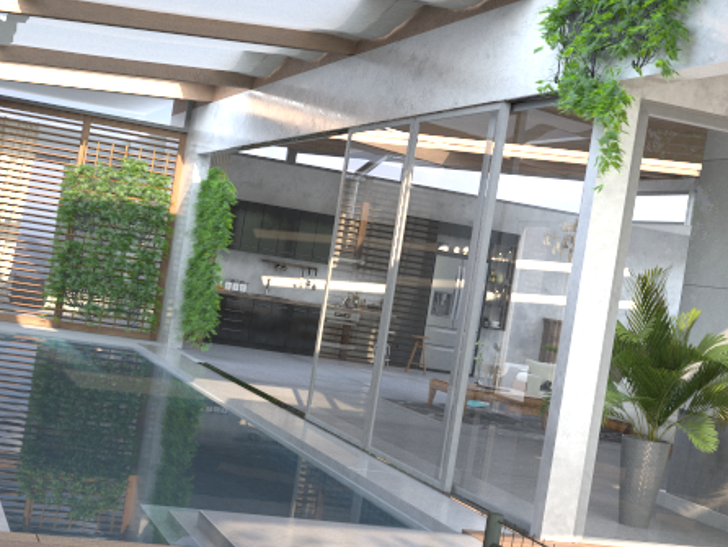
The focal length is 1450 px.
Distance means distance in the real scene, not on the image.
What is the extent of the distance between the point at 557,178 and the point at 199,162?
39.0 ft

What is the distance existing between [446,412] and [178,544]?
333 cm

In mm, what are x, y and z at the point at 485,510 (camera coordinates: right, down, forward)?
(795, 1545, 9403)

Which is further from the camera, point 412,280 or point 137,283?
point 137,283

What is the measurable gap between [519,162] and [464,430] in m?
1.89

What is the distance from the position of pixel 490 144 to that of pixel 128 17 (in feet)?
14.5

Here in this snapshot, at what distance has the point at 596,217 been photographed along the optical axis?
27.7 feet

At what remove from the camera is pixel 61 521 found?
24.0 ft

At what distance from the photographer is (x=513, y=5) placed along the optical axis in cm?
1004

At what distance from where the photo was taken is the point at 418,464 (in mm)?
10503

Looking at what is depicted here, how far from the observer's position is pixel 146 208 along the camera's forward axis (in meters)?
21.0

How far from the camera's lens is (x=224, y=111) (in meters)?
19.0

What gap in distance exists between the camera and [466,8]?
10987mm

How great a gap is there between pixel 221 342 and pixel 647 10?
15.5m

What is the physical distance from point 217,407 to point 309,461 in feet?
10.1

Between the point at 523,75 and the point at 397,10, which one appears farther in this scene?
the point at 397,10

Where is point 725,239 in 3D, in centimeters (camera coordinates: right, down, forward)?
(221, -21, 877)

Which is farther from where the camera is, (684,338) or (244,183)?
(244,183)

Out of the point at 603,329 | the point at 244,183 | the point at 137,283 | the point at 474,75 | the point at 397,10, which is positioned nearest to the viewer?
the point at 603,329

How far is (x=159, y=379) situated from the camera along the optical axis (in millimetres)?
15879

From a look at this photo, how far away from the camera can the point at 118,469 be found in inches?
364

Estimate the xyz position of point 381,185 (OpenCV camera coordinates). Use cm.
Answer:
(15, -75, 1231)

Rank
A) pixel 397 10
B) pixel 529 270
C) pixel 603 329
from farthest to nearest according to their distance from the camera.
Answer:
pixel 397 10 > pixel 529 270 > pixel 603 329
